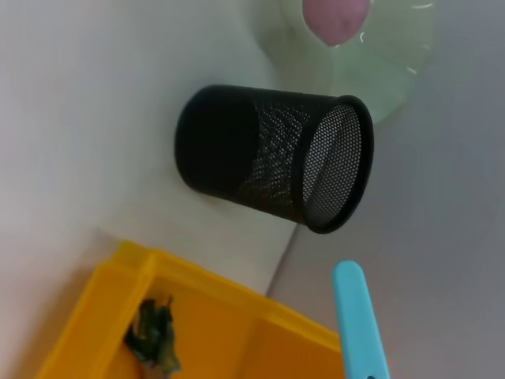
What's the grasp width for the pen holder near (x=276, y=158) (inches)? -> 2.9 in
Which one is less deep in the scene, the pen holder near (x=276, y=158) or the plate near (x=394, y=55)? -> the pen holder
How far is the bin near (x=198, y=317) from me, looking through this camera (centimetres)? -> 36.9 cm
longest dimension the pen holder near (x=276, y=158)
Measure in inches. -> 5.0 in
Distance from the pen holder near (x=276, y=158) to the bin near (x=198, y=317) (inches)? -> 6.5 in
